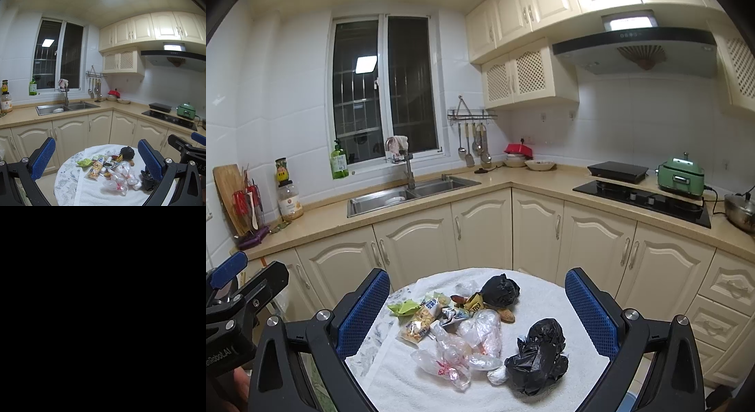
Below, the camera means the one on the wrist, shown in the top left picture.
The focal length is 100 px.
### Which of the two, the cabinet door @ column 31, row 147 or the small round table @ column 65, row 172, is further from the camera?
The cabinet door

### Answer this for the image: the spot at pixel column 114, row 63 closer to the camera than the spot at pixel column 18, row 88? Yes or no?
No

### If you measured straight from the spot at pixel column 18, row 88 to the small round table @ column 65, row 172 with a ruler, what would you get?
49.7 inches

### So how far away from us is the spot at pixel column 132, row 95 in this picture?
70.3 inches

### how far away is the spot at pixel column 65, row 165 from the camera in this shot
17.9 inches

